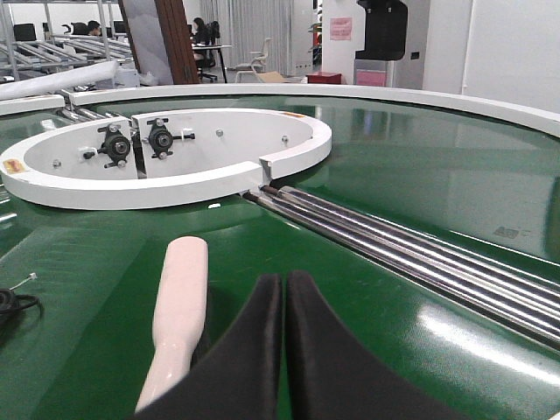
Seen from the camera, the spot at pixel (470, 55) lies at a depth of 334.4 centimeters.
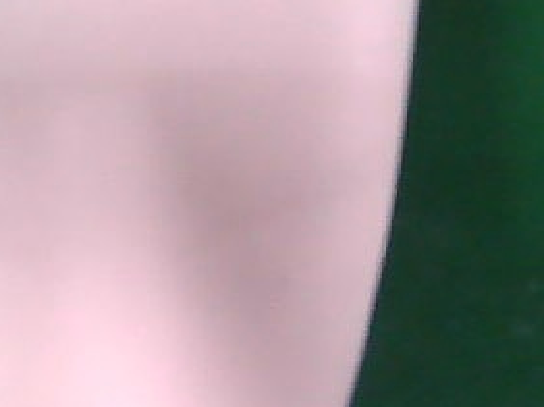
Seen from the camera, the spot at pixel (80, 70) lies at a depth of 7.2 centimeters.
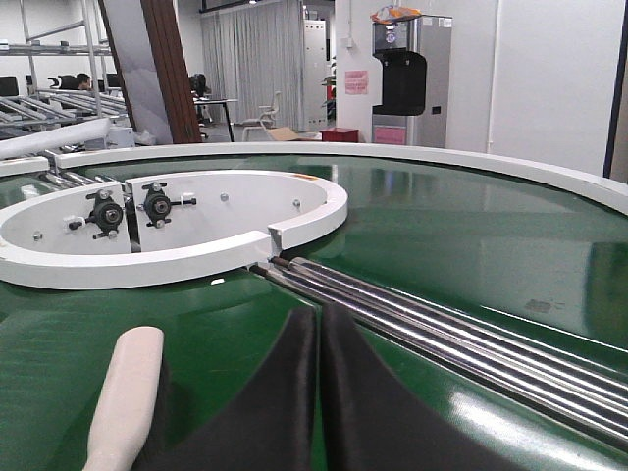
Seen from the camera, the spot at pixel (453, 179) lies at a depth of 122.2 centimeters.
